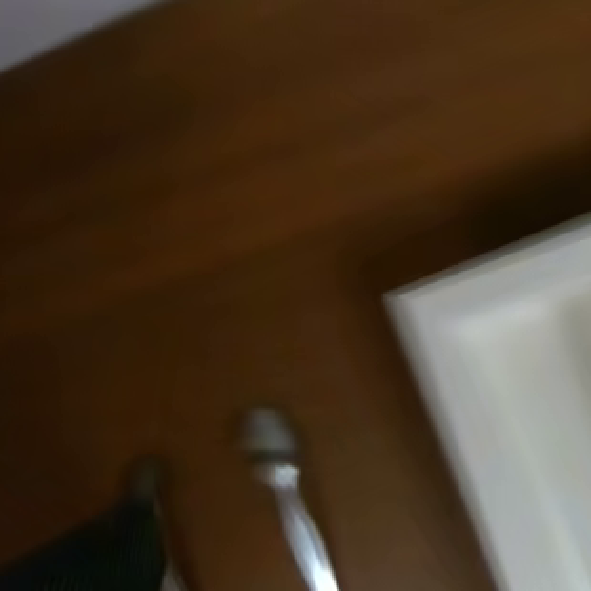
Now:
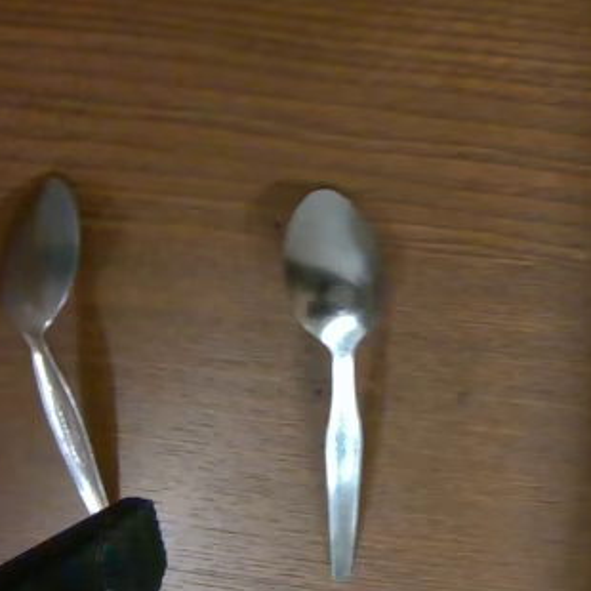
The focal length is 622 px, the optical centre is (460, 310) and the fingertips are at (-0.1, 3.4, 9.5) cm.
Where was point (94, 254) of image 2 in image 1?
[167, 490]
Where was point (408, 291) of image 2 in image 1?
[316, 445]
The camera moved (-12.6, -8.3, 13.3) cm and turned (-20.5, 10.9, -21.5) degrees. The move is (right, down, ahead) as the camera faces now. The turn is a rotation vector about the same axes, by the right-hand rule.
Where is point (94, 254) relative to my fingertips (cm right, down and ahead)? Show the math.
Match in image 1: (167, 490)
Lens distortion: small
Corrected for the turn = (167, 490) rotated by (20.5, -10.9, 21.5) degrees = (1, 118)
Disparity in y = 118 - 254 = -136 px
Pixels from centre = 118 - 310 = -192 px
Depth = (focal length × move down - pixels from centre × move ahead) / disparity = (622 × (-8.3) - (-192) × 13.3) / (-136) = (-5162.6 - (-2553.6)) / (-136) = -2609 / (-136) = 19.2 cm
Right of the camera = (x - centre x) × depth / focal length = (94 - 460) × 19.2 / 622 = -11.3 cm
Down from the camera = (y - centre y) × depth / focal length = (254 - 310) × 19.2 / 622 = -1.7 cm
Offset = (right, down, depth) - fingertips = (-11.3, -1.7, 19.2) - (-0.1, 3.4, 9.5) = (-11.2, -5.1, 9.7) cm
If I closed now, would that point be between the fingertips? no
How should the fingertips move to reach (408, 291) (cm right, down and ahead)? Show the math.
Match in image 1: (316, 445)
Lens distortion: small
Corrected for the turn = (316, 445) rotated by (20.5, -10.9, 21.5) degrees = (185, 135)
Disparity in x = 185 - 408 = -223 px
Pixels from centre = 185 - 460 = -275 px
Depth = (focal length × move right - pixels from centre × move ahead) / disparity = (622 × (-12.6) - (-275) × 13.3) / (-223) = (-7837.2 - (-3657.5)) / (-223) = -4179.7 / (-223) = 18.7 cm
Right of the camera = (x - centre x) × depth / focal length = (408 - 460) × 18.7 / 622 = -1.6 cm
Down from the camera = (y - centre y) × depth / focal length = (291 - 310) × 18.7 / 622 = -0.6 cm
Offset = (right, down, depth) - fingertips = (-1.6, -0.6, 18.7) - (-0.1, 3.4, 9.5) = (-1.5, -4.0, 9.2) cm
If I closed now, would that point be between the fingertips? no
